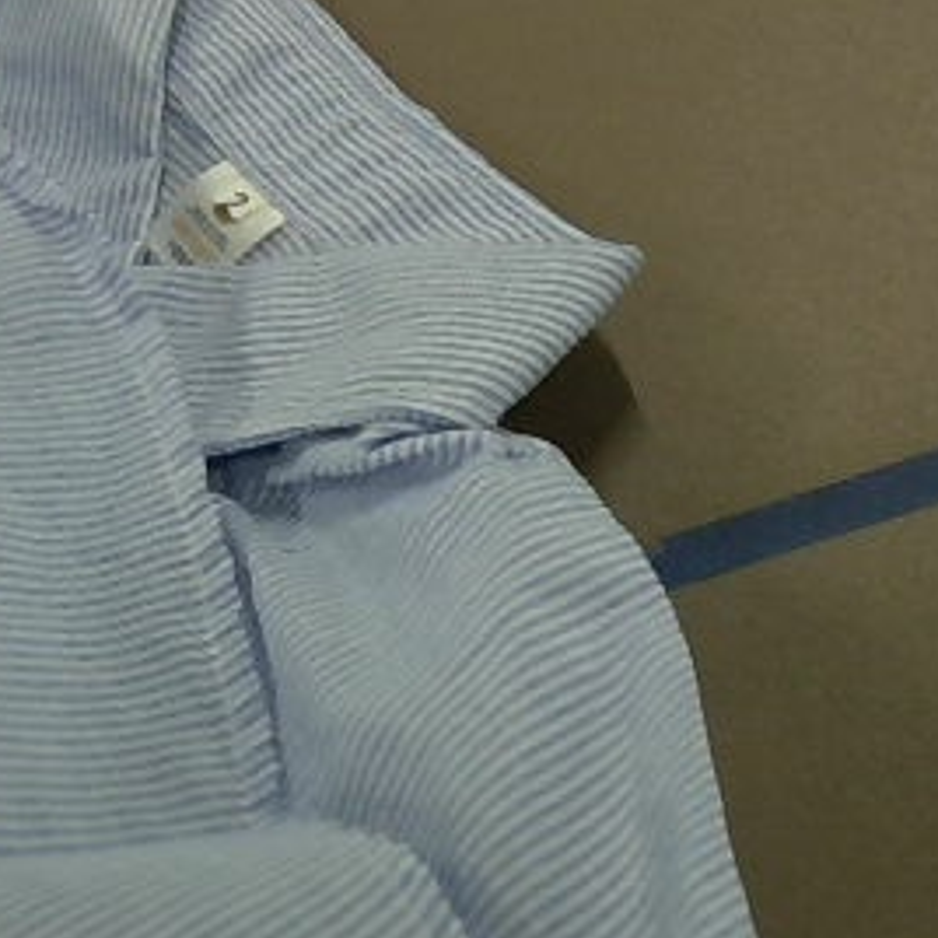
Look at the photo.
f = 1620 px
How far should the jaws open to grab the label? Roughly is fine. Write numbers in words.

Twenty-two millimetres.

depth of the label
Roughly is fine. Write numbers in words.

Three hundred fifteen millimetres.

